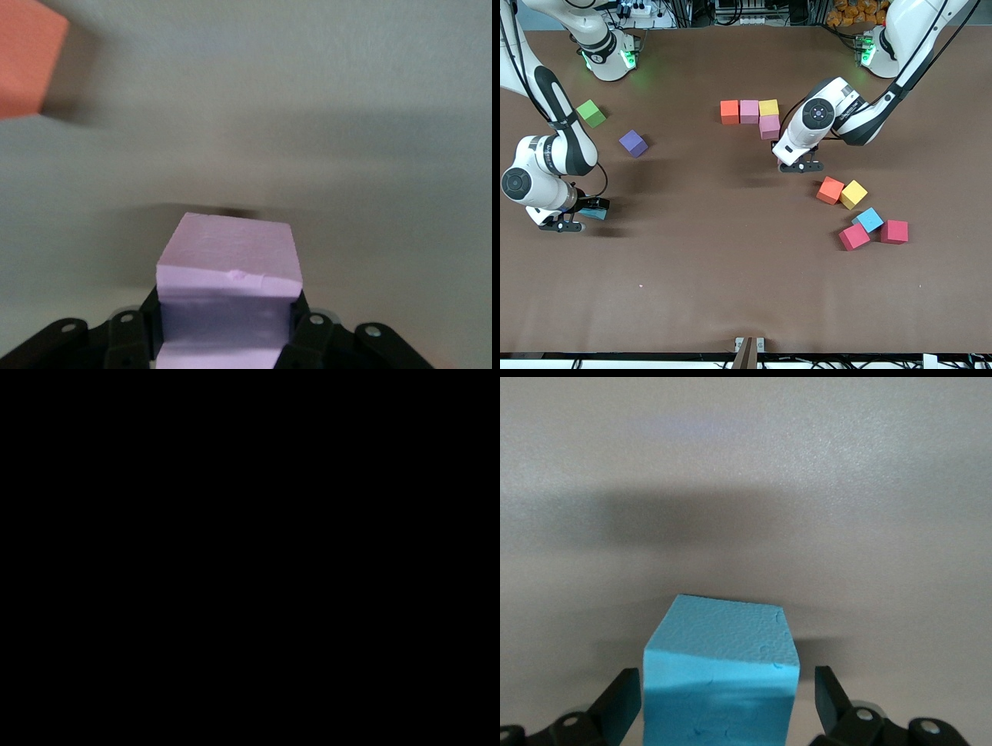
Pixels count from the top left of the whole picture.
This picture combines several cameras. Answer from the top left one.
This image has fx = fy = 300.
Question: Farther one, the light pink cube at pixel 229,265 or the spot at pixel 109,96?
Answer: The spot at pixel 109,96.

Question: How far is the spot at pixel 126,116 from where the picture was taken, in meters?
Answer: 0.185 meters.

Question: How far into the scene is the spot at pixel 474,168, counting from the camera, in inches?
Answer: 8.3 inches.

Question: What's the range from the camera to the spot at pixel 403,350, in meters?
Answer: 0.095 meters.

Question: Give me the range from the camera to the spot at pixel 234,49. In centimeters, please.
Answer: 17.6 centimeters.

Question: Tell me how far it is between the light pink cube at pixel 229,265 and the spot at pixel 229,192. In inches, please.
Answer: 3.2 inches.

